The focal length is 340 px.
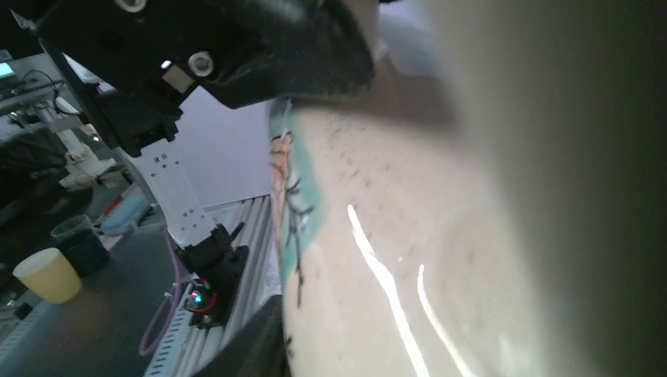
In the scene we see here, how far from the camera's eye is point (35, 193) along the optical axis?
325.9 cm

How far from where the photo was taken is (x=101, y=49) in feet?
0.30

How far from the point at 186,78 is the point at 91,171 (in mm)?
1503

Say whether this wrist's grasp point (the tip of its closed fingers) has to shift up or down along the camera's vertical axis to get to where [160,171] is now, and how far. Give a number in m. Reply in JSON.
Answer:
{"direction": "up", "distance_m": 0.061}

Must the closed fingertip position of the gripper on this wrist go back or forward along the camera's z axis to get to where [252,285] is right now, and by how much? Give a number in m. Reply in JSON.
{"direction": "forward", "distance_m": 0.547}

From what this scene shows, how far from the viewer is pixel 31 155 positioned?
3343mm

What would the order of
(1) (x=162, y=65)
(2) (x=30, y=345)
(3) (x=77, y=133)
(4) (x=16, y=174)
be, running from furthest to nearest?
(4) (x=16, y=174)
(3) (x=77, y=133)
(2) (x=30, y=345)
(1) (x=162, y=65)

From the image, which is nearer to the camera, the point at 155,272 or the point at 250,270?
the point at 250,270

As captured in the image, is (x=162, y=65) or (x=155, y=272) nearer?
(x=162, y=65)

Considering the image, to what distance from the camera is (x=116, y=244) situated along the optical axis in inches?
34.87

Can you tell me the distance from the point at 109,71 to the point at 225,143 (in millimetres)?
776

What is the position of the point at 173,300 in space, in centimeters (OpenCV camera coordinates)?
(-31.0, 20.9, 64.4)

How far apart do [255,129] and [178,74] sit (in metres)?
0.73

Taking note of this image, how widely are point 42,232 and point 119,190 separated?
1.85m

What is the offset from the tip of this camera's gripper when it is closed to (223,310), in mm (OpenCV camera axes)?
(-197, 175, 494)

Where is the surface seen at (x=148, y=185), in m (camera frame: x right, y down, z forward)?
(-0.256, -0.008, 0.461)

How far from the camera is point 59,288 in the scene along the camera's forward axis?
0.71m

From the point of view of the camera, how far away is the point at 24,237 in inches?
100.46

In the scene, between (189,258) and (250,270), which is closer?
(189,258)

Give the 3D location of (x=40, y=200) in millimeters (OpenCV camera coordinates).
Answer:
(-2778, 86, 3152)

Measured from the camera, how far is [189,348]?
0.55m

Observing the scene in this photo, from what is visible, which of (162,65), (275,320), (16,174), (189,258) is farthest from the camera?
(16,174)

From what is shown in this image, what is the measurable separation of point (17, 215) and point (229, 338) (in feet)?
11.67

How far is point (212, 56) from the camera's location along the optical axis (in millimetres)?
89

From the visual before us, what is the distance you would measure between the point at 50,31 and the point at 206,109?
2.483 ft

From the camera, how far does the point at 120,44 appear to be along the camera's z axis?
0.09 meters

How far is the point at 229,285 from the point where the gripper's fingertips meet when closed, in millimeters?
589
